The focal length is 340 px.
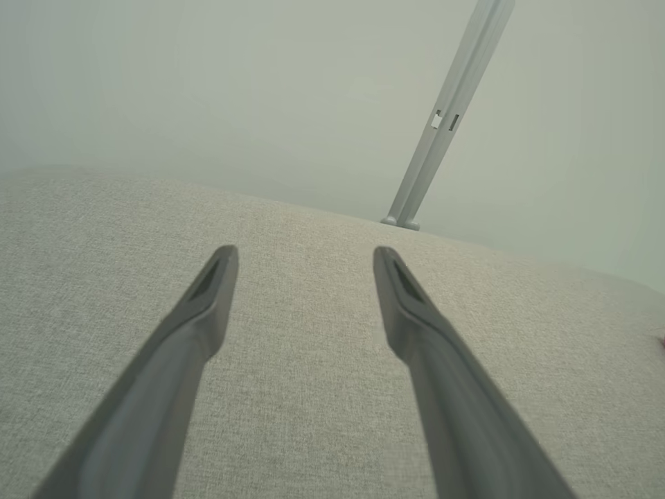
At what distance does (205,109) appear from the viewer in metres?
0.65

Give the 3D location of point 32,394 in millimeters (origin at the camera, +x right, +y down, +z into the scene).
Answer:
(-172, 85, 174)

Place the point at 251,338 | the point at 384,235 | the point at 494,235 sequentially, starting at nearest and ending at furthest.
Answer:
the point at 251,338 < the point at 384,235 < the point at 494,235

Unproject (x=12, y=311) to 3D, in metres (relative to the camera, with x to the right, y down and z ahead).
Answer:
(-0.222, 0.044, 0.207)

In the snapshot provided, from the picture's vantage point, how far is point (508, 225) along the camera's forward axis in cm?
91.1

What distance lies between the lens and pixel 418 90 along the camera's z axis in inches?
27.08

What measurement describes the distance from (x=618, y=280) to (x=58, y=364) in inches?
30.31

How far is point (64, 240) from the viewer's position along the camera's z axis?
276 millimetres

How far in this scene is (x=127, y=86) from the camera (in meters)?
0.61

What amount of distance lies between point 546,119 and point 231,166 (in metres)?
0.69

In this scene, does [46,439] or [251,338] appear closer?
[46,439]

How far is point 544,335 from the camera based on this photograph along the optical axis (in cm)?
36.5

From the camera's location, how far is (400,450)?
0.727ft

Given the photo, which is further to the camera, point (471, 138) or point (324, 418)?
point (471, 138)

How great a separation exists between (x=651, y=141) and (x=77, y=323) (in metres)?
1.14

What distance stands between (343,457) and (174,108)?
26.98 inches

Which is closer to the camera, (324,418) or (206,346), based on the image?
(206,346)

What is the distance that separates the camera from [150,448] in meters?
0.05

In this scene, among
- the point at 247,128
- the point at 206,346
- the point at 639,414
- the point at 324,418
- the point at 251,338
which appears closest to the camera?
the point at 206,346

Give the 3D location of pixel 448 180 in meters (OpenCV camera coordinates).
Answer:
(0.271, -0.164, 0.821)

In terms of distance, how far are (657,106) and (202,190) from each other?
3.219ft

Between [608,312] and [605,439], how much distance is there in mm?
241

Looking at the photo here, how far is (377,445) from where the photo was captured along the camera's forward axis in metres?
0.22
